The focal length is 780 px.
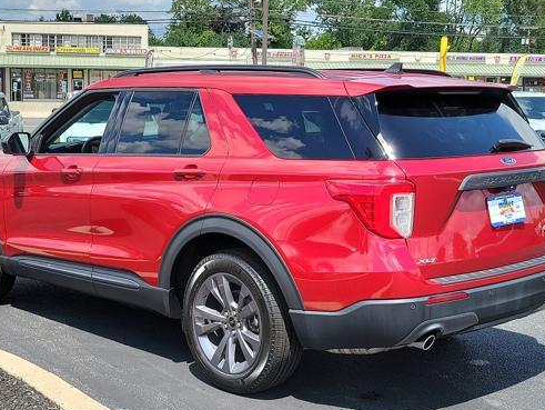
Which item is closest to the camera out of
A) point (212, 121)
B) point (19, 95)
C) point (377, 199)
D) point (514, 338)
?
point (377, 199)

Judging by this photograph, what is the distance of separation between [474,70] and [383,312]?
258 ft

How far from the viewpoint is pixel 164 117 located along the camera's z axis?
4.95 meters

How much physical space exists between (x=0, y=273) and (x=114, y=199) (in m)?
1.71

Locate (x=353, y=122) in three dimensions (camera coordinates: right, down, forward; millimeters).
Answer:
(424, -430, 4089)

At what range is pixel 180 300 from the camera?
4835 mm

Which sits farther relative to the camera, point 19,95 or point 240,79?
point 19,95

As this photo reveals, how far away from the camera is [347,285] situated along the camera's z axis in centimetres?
392

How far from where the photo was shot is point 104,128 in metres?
5.37

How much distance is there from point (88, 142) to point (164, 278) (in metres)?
1.37

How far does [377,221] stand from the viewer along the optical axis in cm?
386

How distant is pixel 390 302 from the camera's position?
3843 mm

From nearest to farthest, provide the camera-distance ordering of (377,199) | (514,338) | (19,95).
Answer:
(377,199) < (514,338) < (19,95)

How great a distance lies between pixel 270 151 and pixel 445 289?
1199 millimetres

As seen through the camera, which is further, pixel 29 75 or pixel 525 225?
pixel 29 75

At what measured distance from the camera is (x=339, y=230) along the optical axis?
12.9 feet

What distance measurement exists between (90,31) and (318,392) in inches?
2796

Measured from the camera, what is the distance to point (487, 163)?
4.21 meters

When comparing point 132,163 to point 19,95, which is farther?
point 19,95

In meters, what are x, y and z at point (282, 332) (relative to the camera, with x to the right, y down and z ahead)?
(0.05, 0.69, 4.18)

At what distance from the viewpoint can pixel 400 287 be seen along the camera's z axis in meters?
3.84

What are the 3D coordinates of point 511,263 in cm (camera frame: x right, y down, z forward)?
(132, 33, 434)

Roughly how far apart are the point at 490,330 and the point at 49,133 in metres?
3.66
